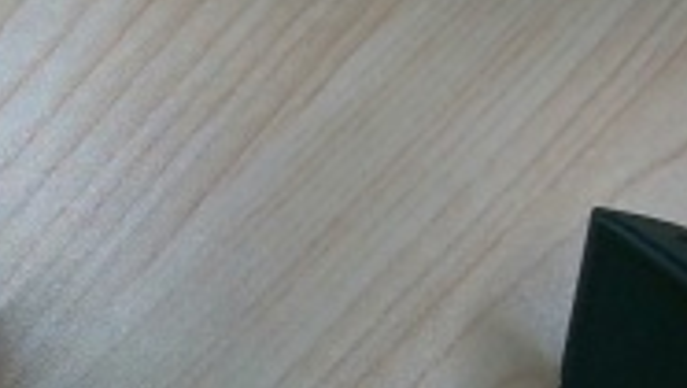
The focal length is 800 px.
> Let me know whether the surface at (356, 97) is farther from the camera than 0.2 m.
No
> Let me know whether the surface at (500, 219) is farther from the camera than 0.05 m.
Yes
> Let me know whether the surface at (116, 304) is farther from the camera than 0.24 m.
No
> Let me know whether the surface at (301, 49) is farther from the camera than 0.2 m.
No
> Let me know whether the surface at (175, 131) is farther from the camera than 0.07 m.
Yes
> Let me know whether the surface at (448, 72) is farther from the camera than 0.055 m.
Yes
